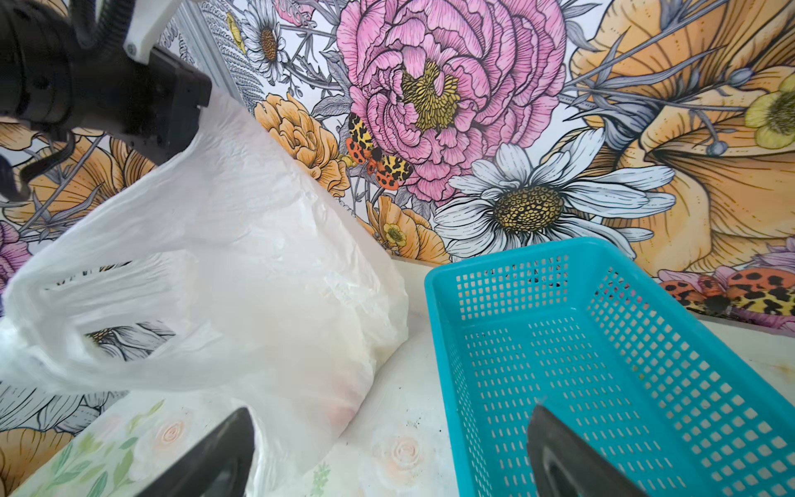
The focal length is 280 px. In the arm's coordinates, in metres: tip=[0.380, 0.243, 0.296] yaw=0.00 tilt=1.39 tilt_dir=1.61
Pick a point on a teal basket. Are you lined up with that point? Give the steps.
Teal basket: pixel (559, 330)
Where the gripper would land if lowered straight down: below the image
Offset right in the image ≈ 0.191 m
Offset up in the image ≈ 0.232 m
Image right, in the arm's axes = (cos(yaw), sin(yaw)) = (cos(0.00), sin(0.00)) = (1.000, 0.000)
Image up, in the arm's axes = (-sin(yaw), cos(yaw)) = (0.000, 1.000)
Move = offset right × image right + offset up × image up = 0.191 × (1.000, 0.000) + 0.232 × (0.000, 1.000) = (0.191, 0.232) m
New position = tip + move = (0.380, 0.243) + (0.191, 0.232) = (0.571, 0.475) m
Length of the move = √(0.191² + 0.232²) = 0.301 m
Lined up (within 0.02 m)? 0.301 ≥ 0.02, so no
